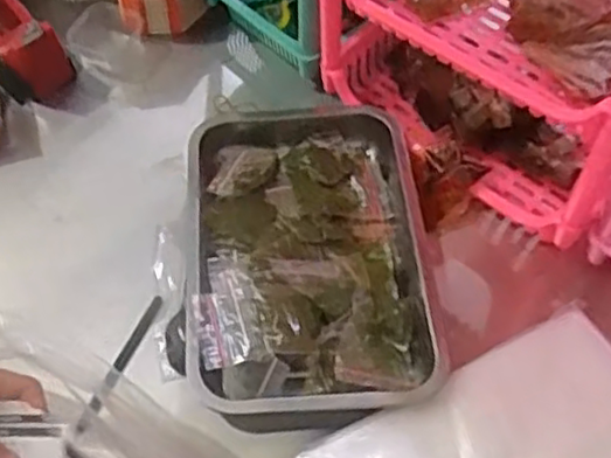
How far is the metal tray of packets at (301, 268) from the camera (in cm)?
73.3
